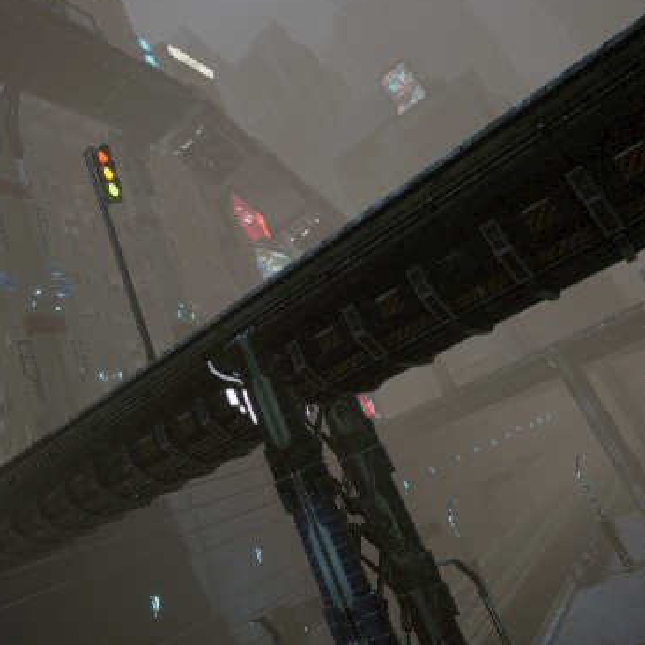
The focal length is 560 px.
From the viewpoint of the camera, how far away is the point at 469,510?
49.0 metres

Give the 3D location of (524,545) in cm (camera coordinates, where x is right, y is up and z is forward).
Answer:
(1493, -1669, 4543)

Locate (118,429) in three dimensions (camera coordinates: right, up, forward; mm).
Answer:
(-4763, -2445, 12766)

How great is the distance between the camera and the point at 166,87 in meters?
39.3

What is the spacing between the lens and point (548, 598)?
30729 millimetres

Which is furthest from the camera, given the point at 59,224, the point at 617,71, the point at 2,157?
the point at 59,224

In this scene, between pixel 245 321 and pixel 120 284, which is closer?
pixel 245 321

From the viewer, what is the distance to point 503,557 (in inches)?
1734

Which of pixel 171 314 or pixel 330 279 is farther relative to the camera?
pixel 171 314

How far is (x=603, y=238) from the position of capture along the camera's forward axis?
8.73m

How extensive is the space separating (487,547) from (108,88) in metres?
45.8

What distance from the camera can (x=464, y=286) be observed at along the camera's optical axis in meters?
9.36

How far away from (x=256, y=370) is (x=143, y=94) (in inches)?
1338

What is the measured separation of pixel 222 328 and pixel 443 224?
4718mm

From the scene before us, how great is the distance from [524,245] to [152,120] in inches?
1527

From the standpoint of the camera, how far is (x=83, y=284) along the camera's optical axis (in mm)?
41290

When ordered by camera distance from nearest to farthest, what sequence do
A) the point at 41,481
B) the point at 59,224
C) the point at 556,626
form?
1. the point at 41,481
2. the point at 556,626
3. the point at 59,224

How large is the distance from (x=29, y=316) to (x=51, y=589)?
1461 cm

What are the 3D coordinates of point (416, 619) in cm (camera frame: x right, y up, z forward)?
(189, -618, 1240)

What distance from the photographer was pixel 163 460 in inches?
499

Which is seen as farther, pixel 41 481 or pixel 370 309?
pixel 41 481

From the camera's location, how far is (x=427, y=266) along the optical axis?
9858 mm

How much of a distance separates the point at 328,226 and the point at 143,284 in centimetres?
1817
